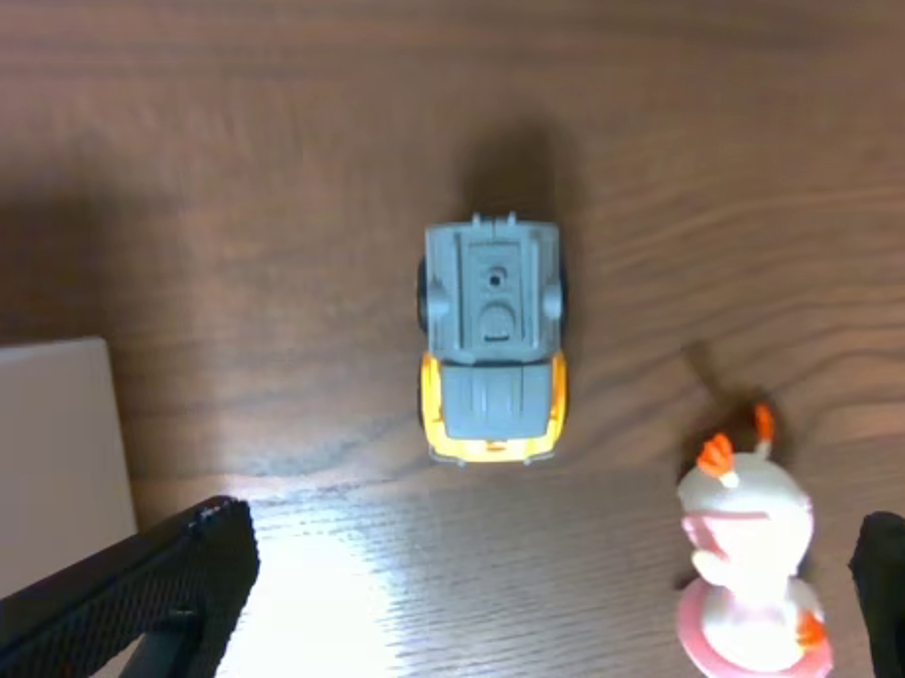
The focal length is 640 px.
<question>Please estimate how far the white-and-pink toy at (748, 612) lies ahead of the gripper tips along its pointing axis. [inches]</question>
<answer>5.1in</answer>
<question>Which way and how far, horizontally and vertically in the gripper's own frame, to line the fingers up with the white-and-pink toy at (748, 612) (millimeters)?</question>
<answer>right by 86mm, down by 159mm</answer>
